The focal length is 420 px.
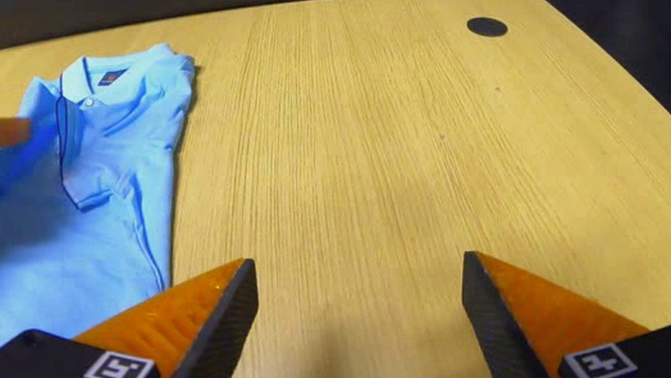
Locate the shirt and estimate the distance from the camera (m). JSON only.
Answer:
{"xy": [80, 224], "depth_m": 0.299}

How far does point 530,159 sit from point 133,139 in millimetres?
350

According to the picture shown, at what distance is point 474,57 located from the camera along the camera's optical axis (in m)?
0.406

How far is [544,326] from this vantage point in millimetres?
99

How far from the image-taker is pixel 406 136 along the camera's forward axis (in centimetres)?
33.9

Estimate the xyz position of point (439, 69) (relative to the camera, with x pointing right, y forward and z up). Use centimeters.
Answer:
(10.8, 39.6, 13.7)

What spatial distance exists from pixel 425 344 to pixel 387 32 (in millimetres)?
391

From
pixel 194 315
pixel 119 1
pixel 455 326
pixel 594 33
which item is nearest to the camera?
pixel 194 315

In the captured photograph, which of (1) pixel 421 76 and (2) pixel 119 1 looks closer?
(1) pixel 421 76

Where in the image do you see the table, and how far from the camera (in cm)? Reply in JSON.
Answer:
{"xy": [438, 135], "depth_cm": 33.7}

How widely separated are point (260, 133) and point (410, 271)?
18.9cm

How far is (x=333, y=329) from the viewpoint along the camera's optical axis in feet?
0.788

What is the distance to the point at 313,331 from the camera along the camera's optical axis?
241mm

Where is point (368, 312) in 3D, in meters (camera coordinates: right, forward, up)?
(0.019, 0.246, -0.088)

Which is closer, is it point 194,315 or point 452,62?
point 194,315

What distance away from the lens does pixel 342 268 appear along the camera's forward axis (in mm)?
268

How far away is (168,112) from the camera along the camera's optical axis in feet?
1.212

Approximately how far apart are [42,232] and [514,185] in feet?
1.294

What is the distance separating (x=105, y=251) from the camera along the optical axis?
0.283m
